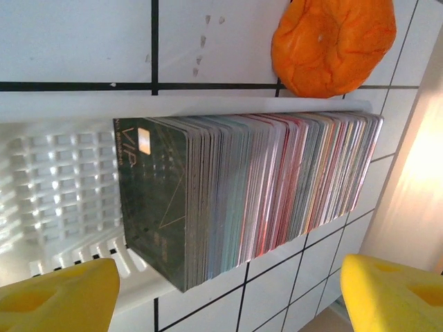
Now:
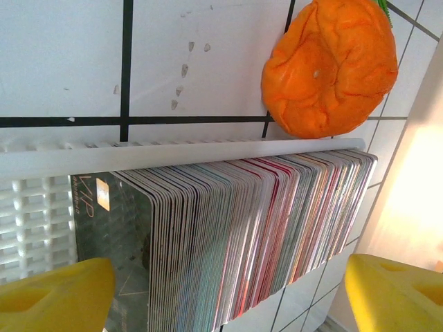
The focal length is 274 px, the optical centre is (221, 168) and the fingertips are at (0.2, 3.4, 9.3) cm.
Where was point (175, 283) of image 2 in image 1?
[206, 212]
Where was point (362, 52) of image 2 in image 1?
[360, 11]
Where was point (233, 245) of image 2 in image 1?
[252, 183]
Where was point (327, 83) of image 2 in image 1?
[330, 45]
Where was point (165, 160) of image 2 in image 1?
[192, 110]
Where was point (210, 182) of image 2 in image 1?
[232, 126]
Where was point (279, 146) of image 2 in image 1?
[290, 102]
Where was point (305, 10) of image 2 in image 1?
out of view
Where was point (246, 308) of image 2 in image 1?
[266, 249]
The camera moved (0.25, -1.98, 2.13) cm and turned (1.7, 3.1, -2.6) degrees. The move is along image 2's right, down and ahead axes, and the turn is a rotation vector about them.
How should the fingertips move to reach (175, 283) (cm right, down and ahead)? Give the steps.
In image 1: (206, 212)
Lens distortion: small
Without the rotation = (206, 212) rotated by (-1.7, -3.1, 2.6) degrees = (189, 220)
Shift in y = 220 - 283 = -63 px
Pixels from centre = 220 - 168 = 52 px
Depth = (focal length × move down - pixels from centre × move ahead) / shift = (274 × (-1.98) - 52 × 2.13) / (-63) = (-542.52 - 110.76) / (-63) = -653.28 / (-63) = 10.4 cm
Right of the camera = (x - centre x) × depth / focal length = (175 - 221) × 10.4 / 274 = -1.7 cm
Down from the camera = (y - centre y) × depth / focal length = (283 - 168) × 10.4 / 274 = 4.4 cm
Offset = (right, down, depth) - fingertips = (-1.7, 4.4, 10.4) - (0.2, 3.4, 9.3) = (-1.9, 1.0, 1.1) cm
If I closed now, would that point be between the fingertips? maybe
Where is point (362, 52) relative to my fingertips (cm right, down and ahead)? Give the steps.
In image 1: (360, 11)
Lens distortion: small
Without the rotation = (360, 11) rotated by (-1.7, -3.1, 2.6) degrees = (346, 31)
Shift in y = 31 - 52 = -21 px
Pixels from centre = 31 - 168 = -137 px
Depth = (focal length × move down - pixels from centre × move ahead) / shift = (274 × (-1.98) - (-137) × 2.13) / (-21) = (-542.52 - (-291.81)) / (-21) = -250.71 / (-21) = 11.9 cm
Right of the camera = (x - centre x) × depth / focal length = (362 - 221) × 11.9 / 274 = 6.1 cm
Down from the camera = (y - centre y) × depth / focal length = (52 - 168) × 11.9 / 274 = -5.0 cm
Offset = (right, down, depth) - fingertips = (6.1, -5.0, 11.9) - (0.2, 3.4, 9.3) = (5.9, -8.4, 2.6) cm
If I closed now, would that point be between the fingertips? no
